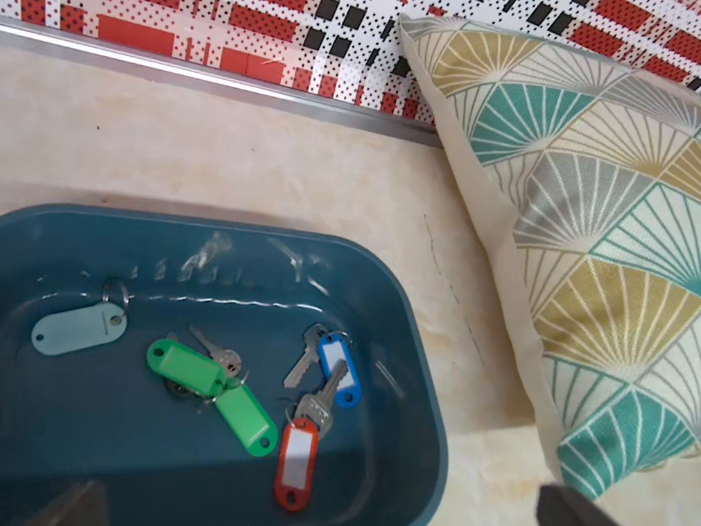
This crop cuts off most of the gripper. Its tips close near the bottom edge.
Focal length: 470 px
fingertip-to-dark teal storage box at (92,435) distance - 19.8 centimeters
